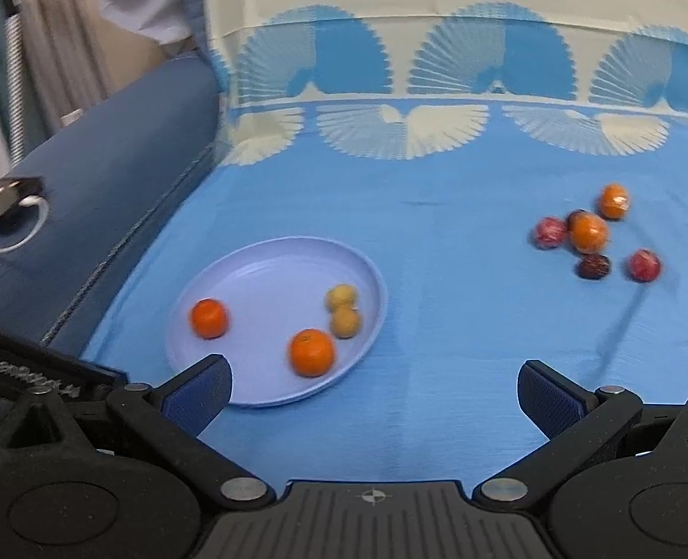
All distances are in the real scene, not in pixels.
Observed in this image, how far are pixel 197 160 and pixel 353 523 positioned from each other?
0.663 m

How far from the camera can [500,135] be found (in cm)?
58.8

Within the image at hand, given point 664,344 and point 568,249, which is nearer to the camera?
point 664,344

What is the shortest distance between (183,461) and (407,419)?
26.1 centimetres

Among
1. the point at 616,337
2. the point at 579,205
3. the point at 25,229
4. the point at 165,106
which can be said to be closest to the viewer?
the point at 616,337

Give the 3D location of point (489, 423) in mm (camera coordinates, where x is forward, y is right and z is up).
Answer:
(288, 101, -103)

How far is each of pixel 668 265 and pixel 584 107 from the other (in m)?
0.375

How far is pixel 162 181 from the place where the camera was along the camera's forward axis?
556 millimetres

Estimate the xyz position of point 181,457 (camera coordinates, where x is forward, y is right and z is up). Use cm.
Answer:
(6.7, -2.8, -3.0)

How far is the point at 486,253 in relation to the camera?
0.423 m

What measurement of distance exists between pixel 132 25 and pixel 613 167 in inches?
33.77

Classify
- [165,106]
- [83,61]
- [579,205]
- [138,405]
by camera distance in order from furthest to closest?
[83,61] → [165,106] → [579,205] → [138,405]

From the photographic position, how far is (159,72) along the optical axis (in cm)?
65.6

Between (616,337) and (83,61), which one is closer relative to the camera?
(616,337)

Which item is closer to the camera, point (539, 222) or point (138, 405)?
point (138, 405)

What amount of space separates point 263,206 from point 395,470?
0.388 m

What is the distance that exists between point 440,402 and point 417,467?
5.5cm

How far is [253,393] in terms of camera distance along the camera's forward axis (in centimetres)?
34.2

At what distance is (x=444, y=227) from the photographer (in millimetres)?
464

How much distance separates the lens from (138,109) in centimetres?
55.4

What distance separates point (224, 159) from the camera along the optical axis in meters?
0.686

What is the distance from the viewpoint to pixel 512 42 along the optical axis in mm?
586

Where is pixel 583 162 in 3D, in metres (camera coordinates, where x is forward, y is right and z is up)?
(0.505, 0.313, 0.152)
